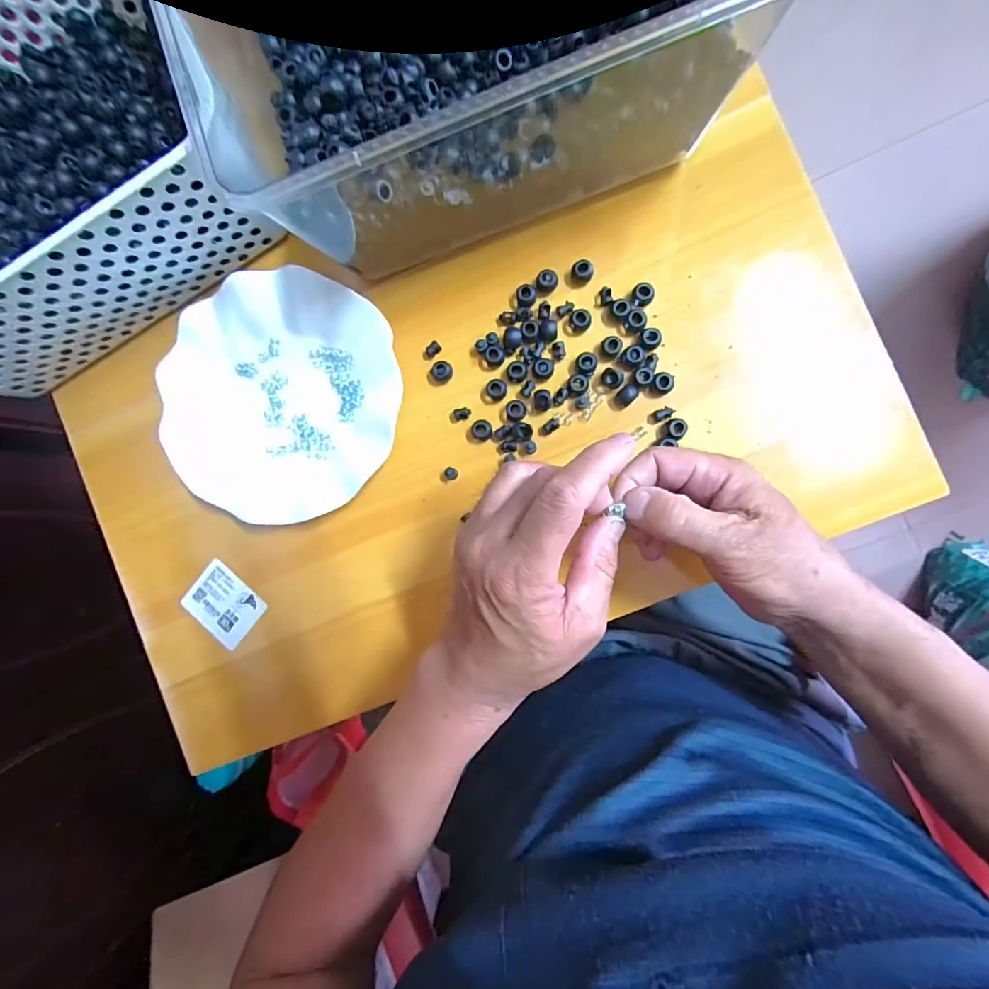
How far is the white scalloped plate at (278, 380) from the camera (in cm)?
35.0
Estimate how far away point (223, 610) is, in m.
0.372
